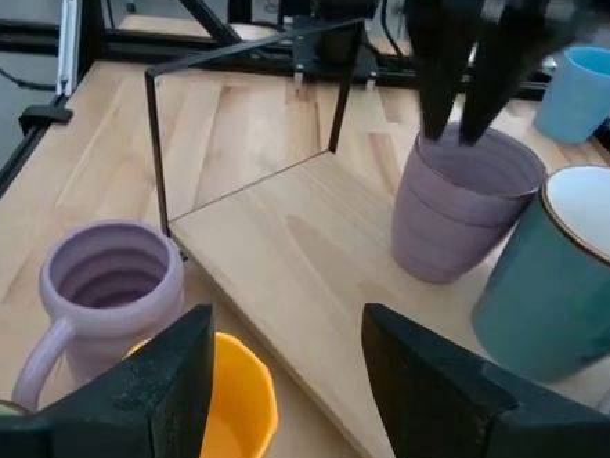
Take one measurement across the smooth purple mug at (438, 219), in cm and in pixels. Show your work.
Real size ≈ 12.1 cm
Endpoints: (405, 269), (498, 131)
Size in the image = √((498 − 405)² + (269 − 131)²) = 166 px
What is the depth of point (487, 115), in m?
0.269
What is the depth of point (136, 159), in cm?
51.8
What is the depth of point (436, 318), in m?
0.337
